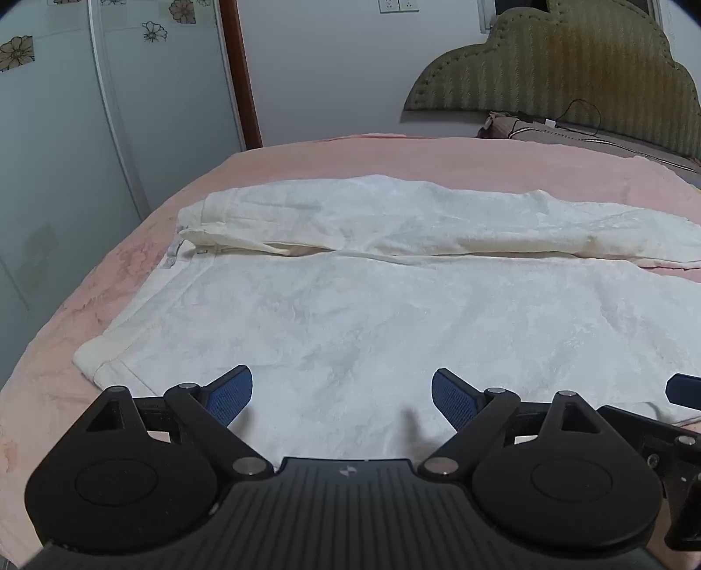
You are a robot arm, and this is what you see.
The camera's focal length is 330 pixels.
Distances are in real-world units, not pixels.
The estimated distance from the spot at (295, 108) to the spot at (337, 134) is 25.8 centimeters.
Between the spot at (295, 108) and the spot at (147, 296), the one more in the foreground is the spot at (147, 296).
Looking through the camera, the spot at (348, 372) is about 20.7 centimeters away.
